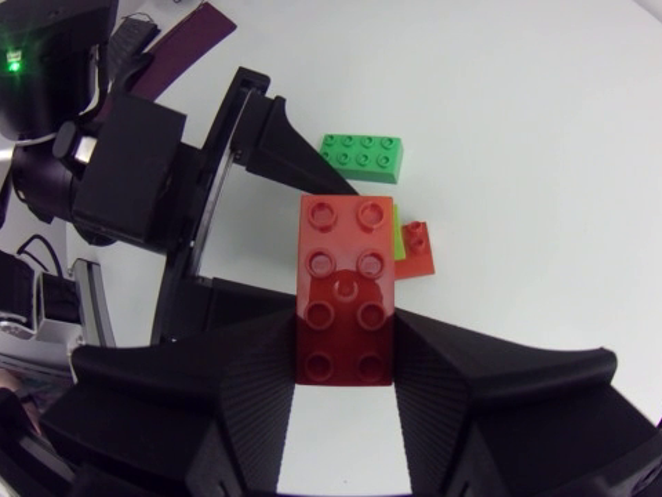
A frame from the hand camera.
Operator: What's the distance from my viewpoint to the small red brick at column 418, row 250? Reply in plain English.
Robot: Somewhere near 19.5 centimetres.
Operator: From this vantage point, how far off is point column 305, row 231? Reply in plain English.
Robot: Approximately 10.1 centimetres.
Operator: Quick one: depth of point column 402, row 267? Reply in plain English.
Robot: Around 19.9 centimetres.
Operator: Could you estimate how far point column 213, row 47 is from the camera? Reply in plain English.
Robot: I'd say 39.6 centimetres.
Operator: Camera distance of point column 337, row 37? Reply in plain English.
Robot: About 30.4 centimetres.
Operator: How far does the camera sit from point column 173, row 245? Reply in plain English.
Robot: Depth: 12.4 centimetres.
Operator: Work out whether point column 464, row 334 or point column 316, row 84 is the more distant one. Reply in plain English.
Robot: It would be point column 316, row 84.
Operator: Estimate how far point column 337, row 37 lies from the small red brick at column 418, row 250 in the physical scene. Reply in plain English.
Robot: I get 27.2 centimetres.
